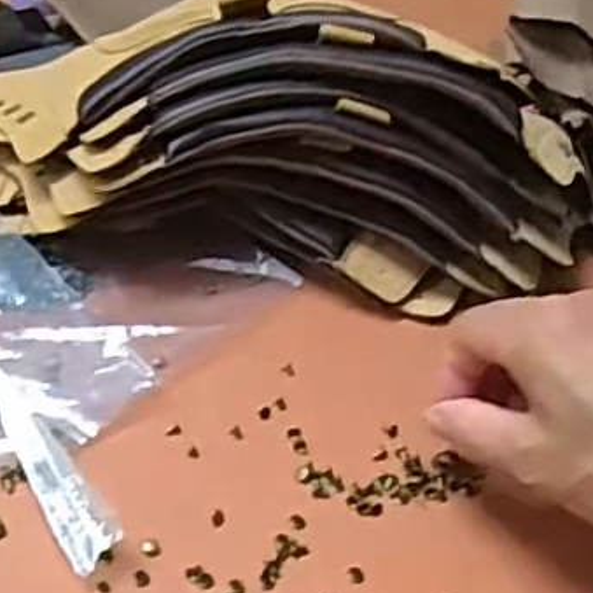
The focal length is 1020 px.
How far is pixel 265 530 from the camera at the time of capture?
1.162 feet

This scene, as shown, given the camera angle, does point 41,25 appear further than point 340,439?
Yes

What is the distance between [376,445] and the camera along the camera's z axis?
393 mm

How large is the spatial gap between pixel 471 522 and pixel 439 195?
14.2 centimetres

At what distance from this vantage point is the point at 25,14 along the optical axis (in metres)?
0.534

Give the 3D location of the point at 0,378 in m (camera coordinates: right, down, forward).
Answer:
(-0.109, 0.030, 0.369)

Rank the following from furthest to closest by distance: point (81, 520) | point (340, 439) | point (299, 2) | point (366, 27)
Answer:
point (299, 2), point (366, 27), point (340, 439), point (81, 520)

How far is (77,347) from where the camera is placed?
40.3 centimetres

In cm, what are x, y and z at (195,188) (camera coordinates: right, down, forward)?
(-4.4, -4.7, 44.3)

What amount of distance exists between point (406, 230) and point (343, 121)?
2.19 inches

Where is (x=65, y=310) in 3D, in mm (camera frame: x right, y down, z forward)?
(-95, 6, 414)

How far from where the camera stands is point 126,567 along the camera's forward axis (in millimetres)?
333

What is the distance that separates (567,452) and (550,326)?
3.9 cm

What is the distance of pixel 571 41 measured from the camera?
488 millimetres

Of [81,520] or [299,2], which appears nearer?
[81,520]

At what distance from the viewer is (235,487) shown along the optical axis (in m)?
0.367

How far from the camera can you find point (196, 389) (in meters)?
0.399

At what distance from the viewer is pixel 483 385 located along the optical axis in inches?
14.69

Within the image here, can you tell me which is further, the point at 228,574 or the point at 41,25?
the point at 41,25

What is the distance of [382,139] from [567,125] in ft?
0.372

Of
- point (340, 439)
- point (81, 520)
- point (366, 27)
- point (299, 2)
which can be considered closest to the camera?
point (81, 520)

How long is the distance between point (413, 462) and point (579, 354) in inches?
3.66

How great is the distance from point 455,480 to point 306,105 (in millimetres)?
162
